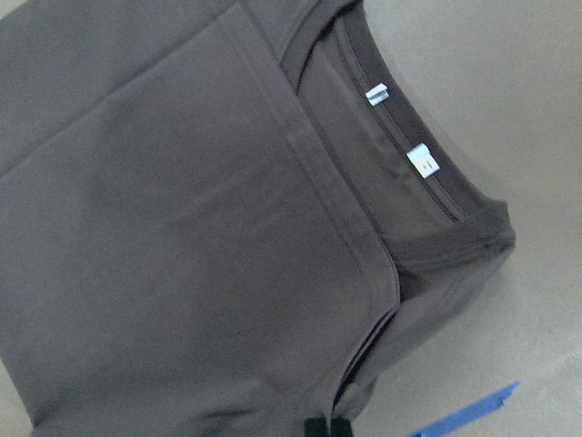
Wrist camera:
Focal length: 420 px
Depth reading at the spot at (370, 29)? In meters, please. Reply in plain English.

0.289 meters.

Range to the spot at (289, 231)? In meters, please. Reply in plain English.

About 0.297 meters from the camera.

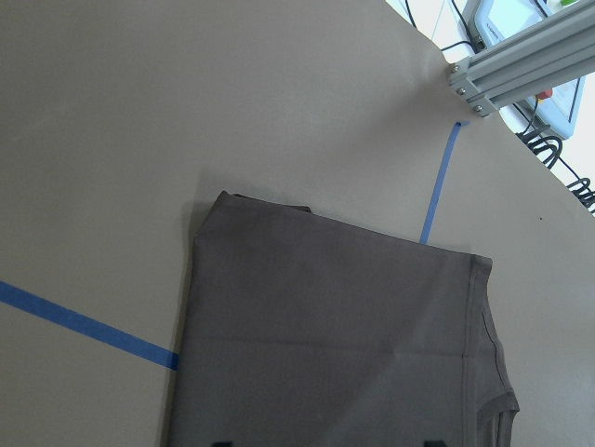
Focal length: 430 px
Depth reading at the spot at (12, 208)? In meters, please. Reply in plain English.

0.250 meters.

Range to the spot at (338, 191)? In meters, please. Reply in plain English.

About 0.384 meters from the camera.

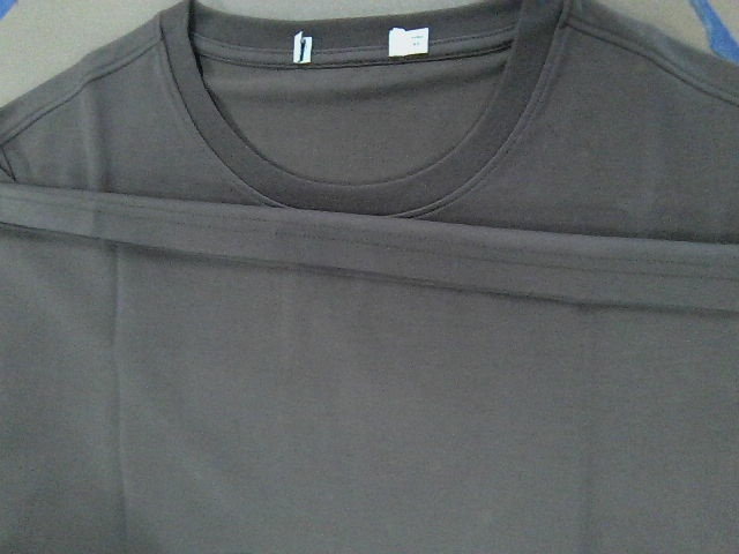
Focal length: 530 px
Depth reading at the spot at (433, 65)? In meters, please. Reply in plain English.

0.261 meters.

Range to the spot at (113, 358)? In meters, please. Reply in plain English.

About 0.322 meters from the camera.

